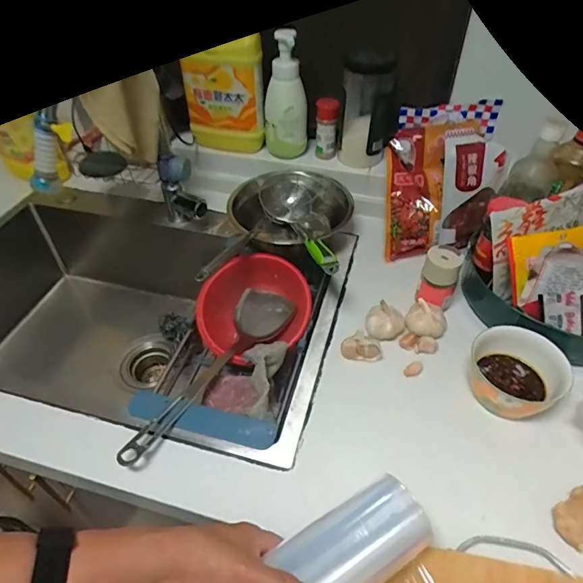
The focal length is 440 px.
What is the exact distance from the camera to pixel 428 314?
0.621 m

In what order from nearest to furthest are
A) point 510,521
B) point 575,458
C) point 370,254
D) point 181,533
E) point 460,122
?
point 181,533 < point 510,521 < point 575,458 < point 460,122 < point 370,254

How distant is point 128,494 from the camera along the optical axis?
1.605 ft

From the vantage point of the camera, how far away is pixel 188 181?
0.777 metres

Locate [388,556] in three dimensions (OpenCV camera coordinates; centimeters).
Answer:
(8.5, 23.2, 38.5)

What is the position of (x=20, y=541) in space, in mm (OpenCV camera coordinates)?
(-181, 167, 295)

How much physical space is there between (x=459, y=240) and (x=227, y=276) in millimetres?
388

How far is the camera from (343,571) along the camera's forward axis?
0.371 metres

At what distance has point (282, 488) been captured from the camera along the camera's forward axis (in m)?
0.491

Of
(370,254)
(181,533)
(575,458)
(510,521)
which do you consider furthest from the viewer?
(370,254)

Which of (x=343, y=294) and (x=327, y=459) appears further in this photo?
(x=343, y=294)

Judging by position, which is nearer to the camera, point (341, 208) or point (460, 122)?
point (460, 122)

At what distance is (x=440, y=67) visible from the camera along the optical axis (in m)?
0.656

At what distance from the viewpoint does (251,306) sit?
71.9 cm

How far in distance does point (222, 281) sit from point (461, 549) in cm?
48.5

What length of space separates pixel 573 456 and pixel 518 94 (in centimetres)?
49.4

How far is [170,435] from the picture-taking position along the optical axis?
0.539 m

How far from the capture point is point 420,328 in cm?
61.6

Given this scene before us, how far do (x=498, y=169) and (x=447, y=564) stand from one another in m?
0.537

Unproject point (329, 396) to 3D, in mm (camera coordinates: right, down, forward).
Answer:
(50, 136, 572)

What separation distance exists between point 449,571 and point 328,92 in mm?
716

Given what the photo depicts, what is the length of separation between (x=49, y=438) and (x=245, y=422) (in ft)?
0.759

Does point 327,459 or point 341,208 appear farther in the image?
point 341,208
